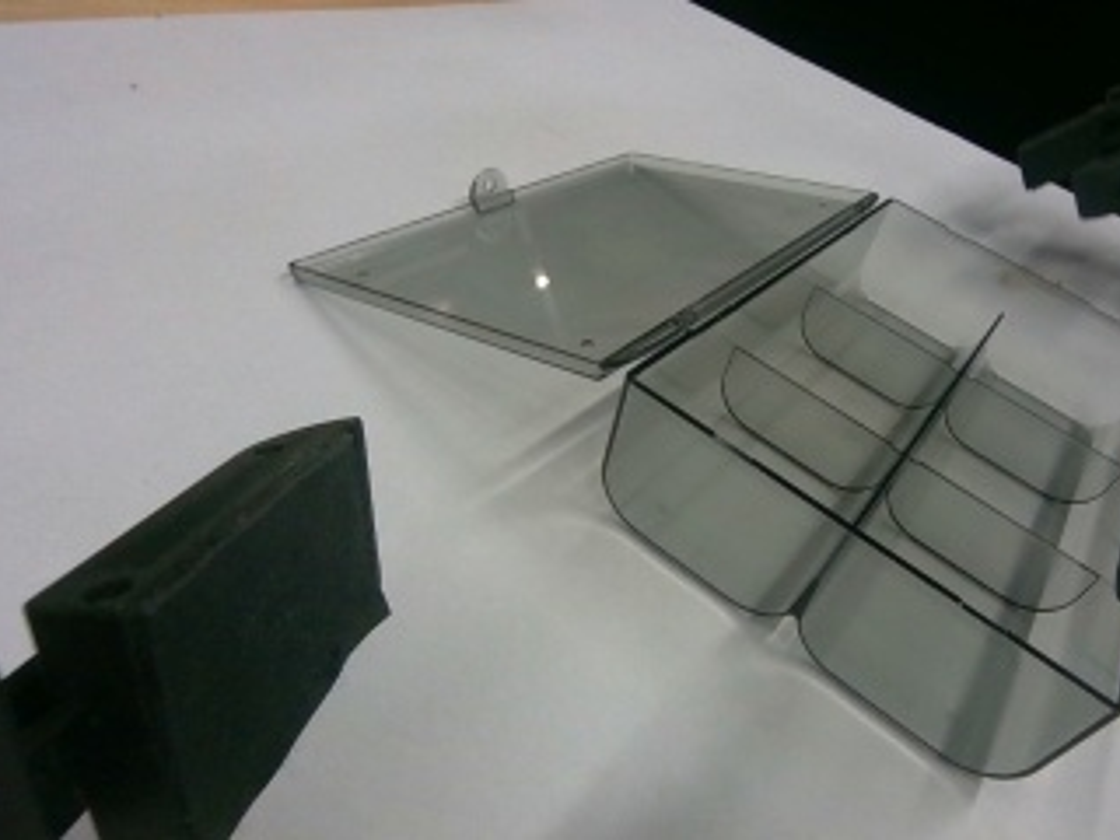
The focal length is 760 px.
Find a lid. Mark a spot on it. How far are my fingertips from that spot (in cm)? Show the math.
Where the fingertips would meet: pixel (739, 471), depth ≈ 11.4 cm
Lid: pixel (586, 264), depth ≈ 28.7 cm
Ahead = object depth − fingertip depth = 28.7 − 11.4 = 17.3 cm
Right of the fingertips ≈ -4.3 cm
Down from the fingertips ≈ -6.7 cm
Straight-line distance = √(ahead² + right² + down²) = √(17.3² + (-4.3)² + (-6.7)²) = 19.0 cm
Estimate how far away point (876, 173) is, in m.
0.450
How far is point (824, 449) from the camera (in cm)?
24.6
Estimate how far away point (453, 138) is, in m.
0.336
